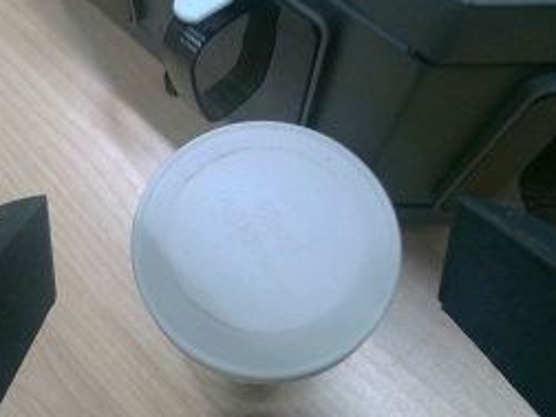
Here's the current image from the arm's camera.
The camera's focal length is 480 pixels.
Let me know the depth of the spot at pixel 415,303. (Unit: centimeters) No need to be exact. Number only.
31
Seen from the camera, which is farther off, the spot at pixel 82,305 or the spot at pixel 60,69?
spot at pixel 60,69
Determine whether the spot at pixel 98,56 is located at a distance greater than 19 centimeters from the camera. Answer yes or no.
Yes
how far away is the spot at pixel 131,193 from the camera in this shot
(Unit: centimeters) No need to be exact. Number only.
32
